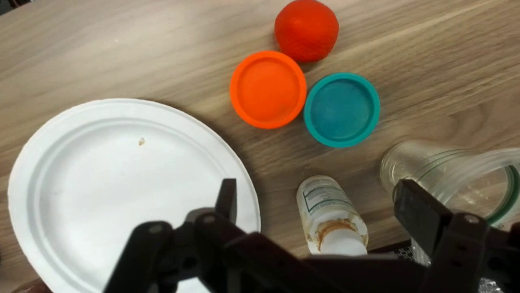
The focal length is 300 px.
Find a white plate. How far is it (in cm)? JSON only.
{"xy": [123, 164], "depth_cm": 26.7}
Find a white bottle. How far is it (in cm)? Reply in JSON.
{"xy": [334, 227], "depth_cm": 19.3}
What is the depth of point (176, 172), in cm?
26.9
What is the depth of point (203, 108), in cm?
25.5
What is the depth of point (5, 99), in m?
0.256
